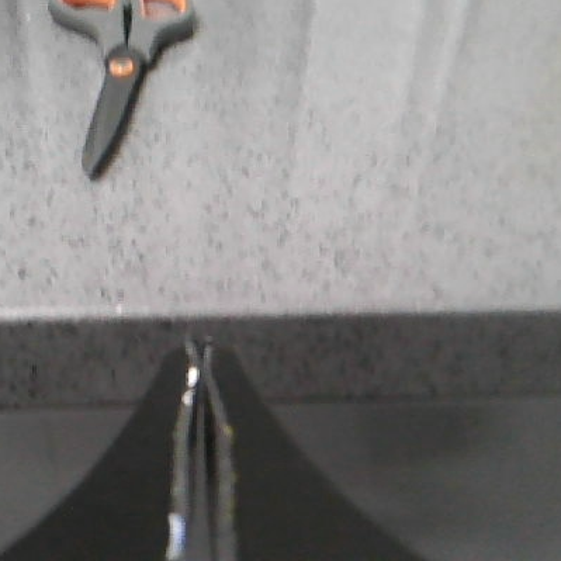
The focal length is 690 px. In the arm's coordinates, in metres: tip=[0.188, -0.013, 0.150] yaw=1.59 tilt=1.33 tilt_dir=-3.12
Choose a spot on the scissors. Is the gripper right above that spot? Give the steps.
Scissors: at (132, 26)
Spot straight below the gripper: (210, 547)
Offset right in the picture ≈ -0.032 m
Offset up in the picture ≈ 0.265 m
Picture right, in the arm's axes = (cos(yaw), sin(yaw)) = (cos(1.59), sin(1.59)) = (-0.019, 1.000)
Picture up, in the arm's axes = (-sin(yaw), cos(yaw)) = (-1.000, -0.019)
Move = offset right × picture right + offset up × picture up = -0.032 × (-0.019, 1.000) + 0.265 × (-1.000, -0.019) = (-0.264, -0.037) m
Target = tip + move = (0.188, -0.013) + (-0.264, -0.037) = (-0.076, -0.050) m
Length of the move = √((-0.264)² + (-0.037)²) = 0.267 m
Lined up (within 0.02 m)? 0.267 ≥ 0.02, so no
